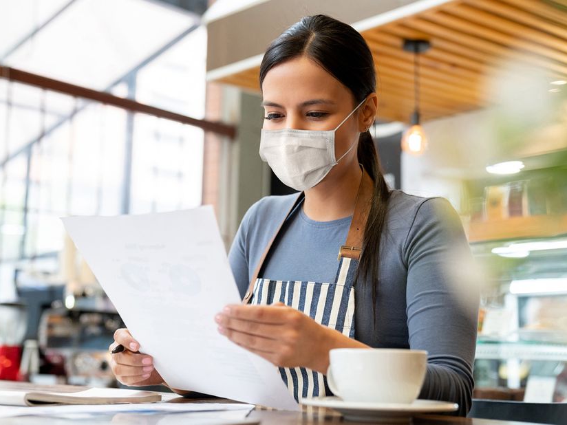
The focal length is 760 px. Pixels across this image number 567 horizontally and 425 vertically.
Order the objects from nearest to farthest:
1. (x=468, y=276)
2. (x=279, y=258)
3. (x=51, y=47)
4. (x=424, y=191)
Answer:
1. (x=468, y=276)
2. (x=279, y=258)
3. (x=424, y=191)
4. (x=51, y=47)

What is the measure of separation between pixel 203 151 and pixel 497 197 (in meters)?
3.78

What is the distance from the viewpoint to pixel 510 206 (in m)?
3.17

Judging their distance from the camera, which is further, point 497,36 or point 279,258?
point 497,36

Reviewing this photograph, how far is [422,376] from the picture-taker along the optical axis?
2.79 ft

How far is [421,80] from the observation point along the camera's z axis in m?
3.79

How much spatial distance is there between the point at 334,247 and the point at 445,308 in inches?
11.9

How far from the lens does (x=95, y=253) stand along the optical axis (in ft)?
3.34

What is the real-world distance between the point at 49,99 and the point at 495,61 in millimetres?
3666

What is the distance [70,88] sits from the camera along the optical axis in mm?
5857

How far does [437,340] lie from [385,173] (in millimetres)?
540

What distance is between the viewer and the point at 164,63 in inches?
267

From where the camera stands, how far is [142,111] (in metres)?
6.32

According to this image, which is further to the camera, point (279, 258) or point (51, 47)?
point (51, 47)

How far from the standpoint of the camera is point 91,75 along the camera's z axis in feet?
20.5

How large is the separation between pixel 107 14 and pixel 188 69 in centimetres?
85

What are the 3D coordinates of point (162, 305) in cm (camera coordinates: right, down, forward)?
(-16, 12, 98)

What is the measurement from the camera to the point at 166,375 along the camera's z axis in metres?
1.17

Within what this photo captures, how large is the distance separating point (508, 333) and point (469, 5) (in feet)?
4.19

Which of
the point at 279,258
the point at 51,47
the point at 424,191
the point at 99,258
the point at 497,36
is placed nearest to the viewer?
the point at 99,258

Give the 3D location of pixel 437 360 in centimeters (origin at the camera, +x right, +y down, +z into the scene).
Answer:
(22, 21, 111)

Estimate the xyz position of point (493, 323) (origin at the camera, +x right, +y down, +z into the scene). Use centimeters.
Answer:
(85, 45, 310)
